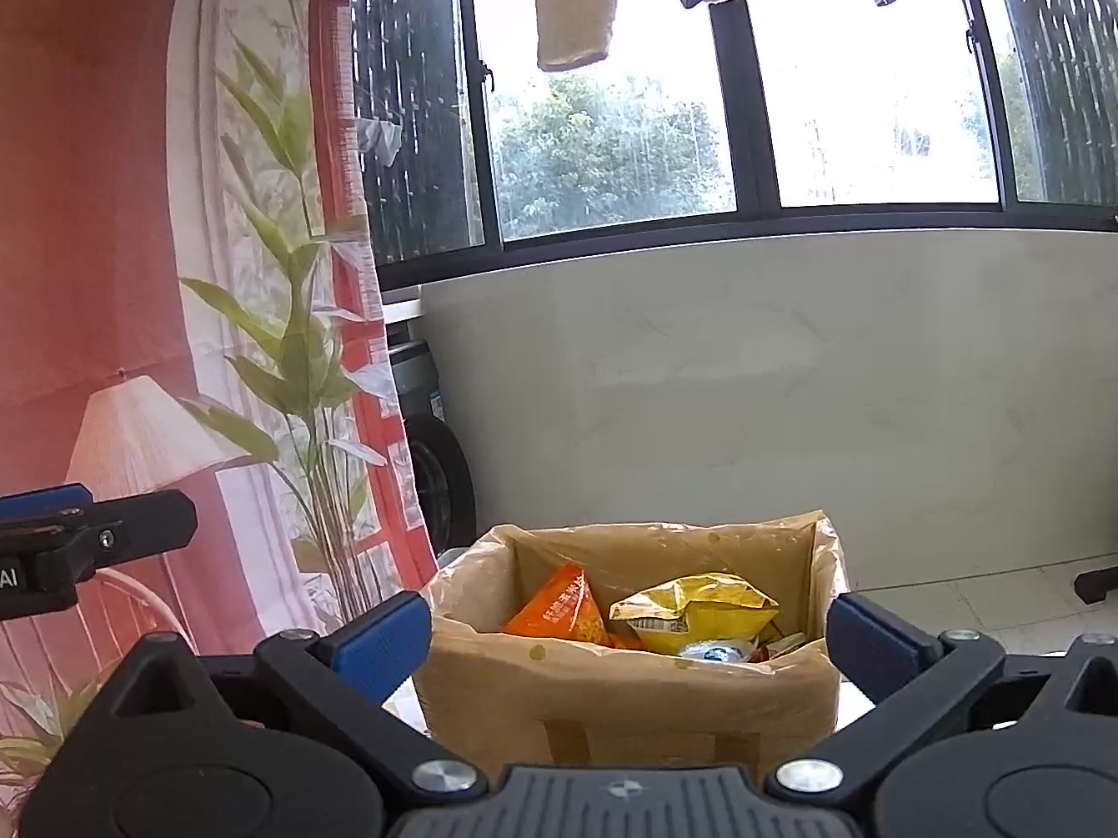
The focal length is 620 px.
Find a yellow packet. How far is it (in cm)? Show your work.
Pixel: (683, 610)
Opposite edges: (625, 625), (770, 598)
Span in pixels = √((770 - 625)² + (625 - 598)²) = 147 px
Actual span ≈ 10.9 cm
Depth = focal length × actual span / span in pixels = 620 × 10.9 / 147 = 46.0 cm
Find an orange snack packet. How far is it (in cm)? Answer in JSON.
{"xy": [563, 610], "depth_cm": 48.3}
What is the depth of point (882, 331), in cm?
144.9
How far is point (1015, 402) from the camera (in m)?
1.437
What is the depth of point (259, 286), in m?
0.667
